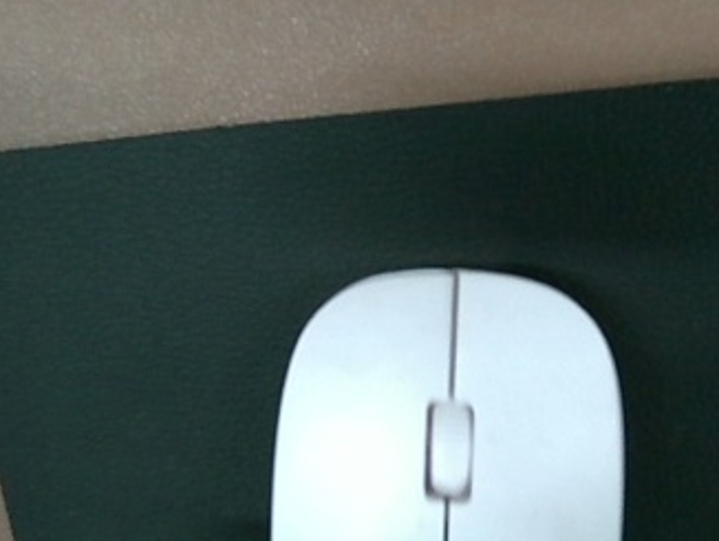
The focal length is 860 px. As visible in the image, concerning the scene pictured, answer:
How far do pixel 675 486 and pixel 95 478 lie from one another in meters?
0.112

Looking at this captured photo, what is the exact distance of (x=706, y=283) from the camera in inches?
5.74

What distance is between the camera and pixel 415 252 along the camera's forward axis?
155 millimetres

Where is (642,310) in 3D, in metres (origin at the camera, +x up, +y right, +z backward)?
(-0.007, 0.051, -0.149)

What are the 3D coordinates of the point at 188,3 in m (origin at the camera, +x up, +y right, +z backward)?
(0.046, -0.029, -0.156)

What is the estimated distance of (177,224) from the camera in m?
0.162

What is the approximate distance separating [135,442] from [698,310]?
0.358ft

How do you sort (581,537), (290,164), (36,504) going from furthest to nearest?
(36,504)
(290,164)
(581,537)

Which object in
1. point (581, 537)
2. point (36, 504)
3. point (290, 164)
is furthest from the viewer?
point (36, 504)

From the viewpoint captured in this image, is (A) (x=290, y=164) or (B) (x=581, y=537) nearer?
(B) (x=581, y=537)

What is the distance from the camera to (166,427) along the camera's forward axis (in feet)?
0.556

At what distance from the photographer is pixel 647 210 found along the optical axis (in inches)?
5.74

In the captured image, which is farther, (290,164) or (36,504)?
(36,504)

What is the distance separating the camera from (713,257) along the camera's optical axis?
5.71 inches

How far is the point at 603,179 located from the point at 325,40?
0.177 ft

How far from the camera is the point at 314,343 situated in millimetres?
140

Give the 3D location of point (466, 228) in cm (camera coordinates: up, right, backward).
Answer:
(0.7, 1.9, -15.2)

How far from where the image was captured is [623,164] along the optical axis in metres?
0.145

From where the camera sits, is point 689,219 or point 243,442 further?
point 243,442

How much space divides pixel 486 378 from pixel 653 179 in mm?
47

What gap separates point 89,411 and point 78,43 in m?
0.068

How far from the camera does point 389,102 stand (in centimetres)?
15.2

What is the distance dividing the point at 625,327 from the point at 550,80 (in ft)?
0.150
